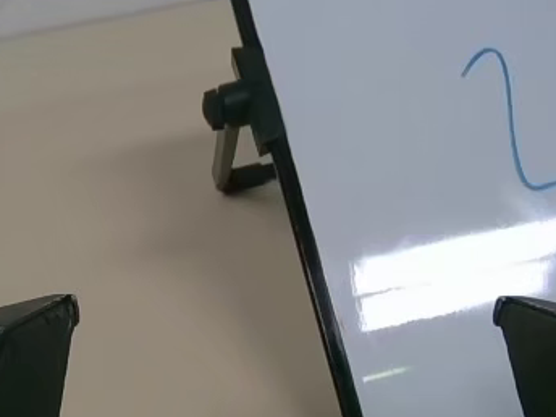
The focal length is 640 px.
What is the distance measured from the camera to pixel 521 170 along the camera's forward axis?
0.19 meters

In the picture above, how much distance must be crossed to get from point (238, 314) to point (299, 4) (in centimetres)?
10.3

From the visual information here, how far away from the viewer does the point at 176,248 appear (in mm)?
255

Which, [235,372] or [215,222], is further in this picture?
[215,222]

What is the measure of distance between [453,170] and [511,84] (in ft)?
0.11

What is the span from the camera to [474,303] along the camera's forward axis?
6.85 inches

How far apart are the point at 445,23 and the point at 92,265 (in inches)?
6.12

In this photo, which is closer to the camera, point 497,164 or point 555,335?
point 555,335

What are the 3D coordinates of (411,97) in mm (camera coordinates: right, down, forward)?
(39, -32, 194)

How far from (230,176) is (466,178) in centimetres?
11.3

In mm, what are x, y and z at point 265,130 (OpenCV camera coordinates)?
(-4, -22, 187)

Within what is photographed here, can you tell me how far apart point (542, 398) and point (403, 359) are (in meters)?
0.08

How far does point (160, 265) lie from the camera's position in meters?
0.25

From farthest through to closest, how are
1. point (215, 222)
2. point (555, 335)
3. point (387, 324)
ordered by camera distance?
1. point (215, 222)
2. point (387, 324)
3. point (555, 335)

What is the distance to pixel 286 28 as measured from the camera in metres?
0.20

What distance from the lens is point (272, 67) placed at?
0.20 meters

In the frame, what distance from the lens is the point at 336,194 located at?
183 millimetres

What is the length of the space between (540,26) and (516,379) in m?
0.14

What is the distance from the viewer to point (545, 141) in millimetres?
192

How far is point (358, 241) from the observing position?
0.18 meters

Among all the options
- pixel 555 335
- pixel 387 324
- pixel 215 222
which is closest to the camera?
pixel 555 335

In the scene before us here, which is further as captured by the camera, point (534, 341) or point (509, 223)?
point (509, 223)

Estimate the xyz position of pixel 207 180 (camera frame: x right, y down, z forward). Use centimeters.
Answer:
(-3.2, -1.3, 29.3)
